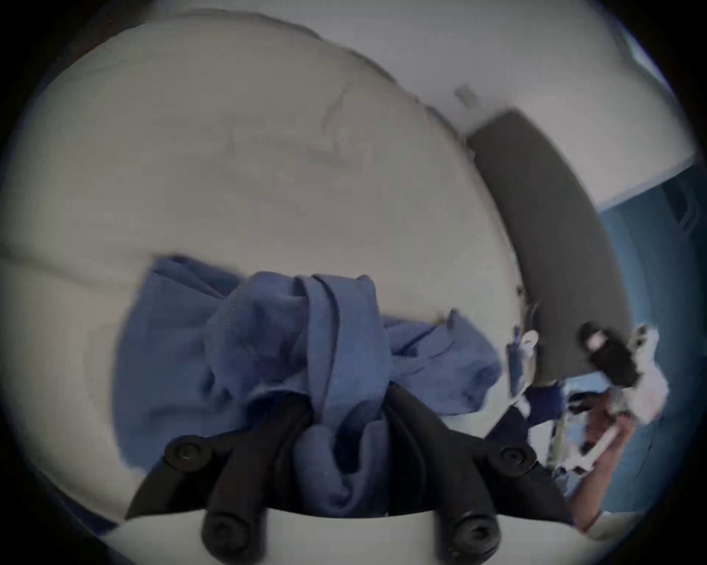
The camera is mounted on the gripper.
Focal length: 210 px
Q1. Distance from camera to point 443,239 minus distance to point 211,147: what is it in cm?
A1. Roughly 19.6 cm.

Q2. Distance from camera to point 398,179 minus distance to point 315,243: what is it in cm?
A2. Roughly 12.6 cm.

Q3. Distance from camera to point 499,163 minus distance to point 395,167: what is it in cm?
A3. Roughly 54.1 cm.

Q4. Point 482,164 is how far from point 443,239 in cm?
A4. They're about 106.2 cm apart.

Q5. From point 398,179, how far is point 315,243 in cm?
A5. Just about 21.1 cm.

